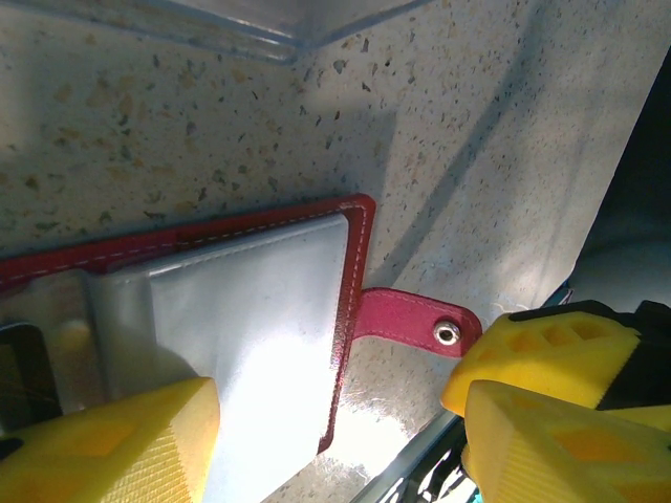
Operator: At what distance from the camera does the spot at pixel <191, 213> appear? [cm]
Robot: approx. 8.4 cm
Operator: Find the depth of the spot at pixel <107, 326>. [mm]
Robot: approx. 72 mm
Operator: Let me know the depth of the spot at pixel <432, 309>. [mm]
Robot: approx. 142 mm
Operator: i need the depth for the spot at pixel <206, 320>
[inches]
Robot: approx. 3.4 in
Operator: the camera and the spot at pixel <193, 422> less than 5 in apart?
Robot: yes
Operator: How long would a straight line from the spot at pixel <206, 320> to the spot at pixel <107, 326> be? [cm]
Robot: approx. 1.9 cm
